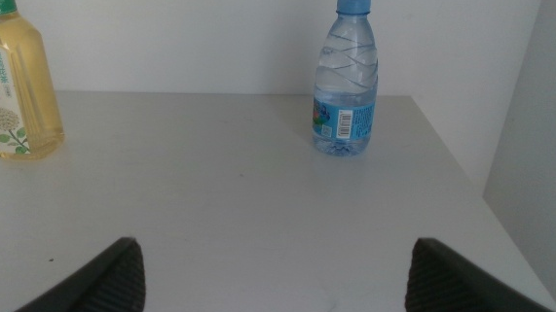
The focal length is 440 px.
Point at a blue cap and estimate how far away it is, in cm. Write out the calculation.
Pixel: (353, 3)
Edge pixels: (337, 3), (370, 3)
Size in pixels = 370 - 337 = 33 px
True size ≈ 3.1 cm
Depth = focal length × true size / size in pixels = 440 × 3.1 / 33 = 41.3 cm
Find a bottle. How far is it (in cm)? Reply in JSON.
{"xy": [3, 52], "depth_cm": 41.3}
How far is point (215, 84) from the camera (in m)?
0.644
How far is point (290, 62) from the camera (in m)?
0.626
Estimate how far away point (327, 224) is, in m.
0.387
